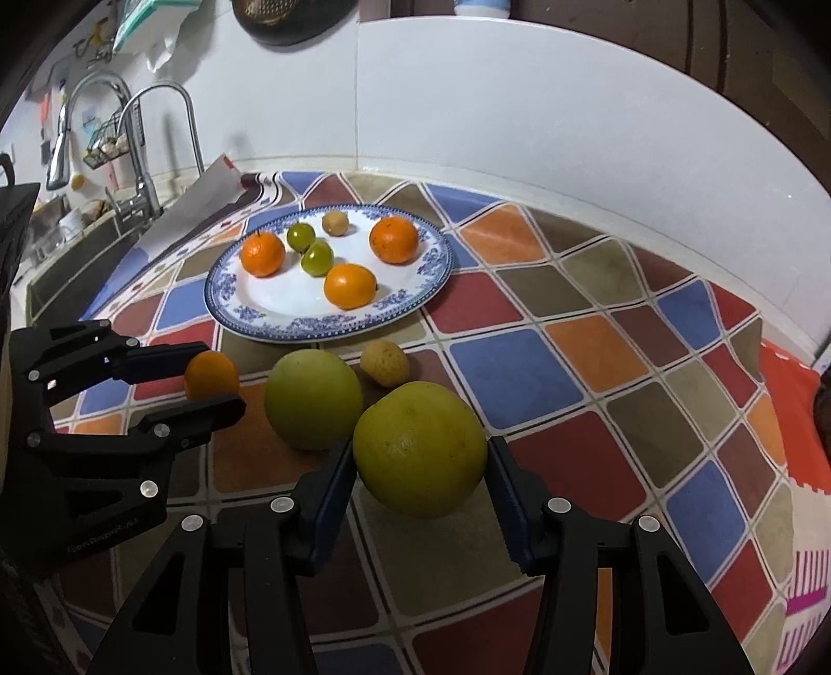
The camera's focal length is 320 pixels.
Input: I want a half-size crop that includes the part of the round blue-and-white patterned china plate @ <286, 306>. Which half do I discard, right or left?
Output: right
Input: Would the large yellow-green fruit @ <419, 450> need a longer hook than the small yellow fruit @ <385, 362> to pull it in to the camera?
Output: no
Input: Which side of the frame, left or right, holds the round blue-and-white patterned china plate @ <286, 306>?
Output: left
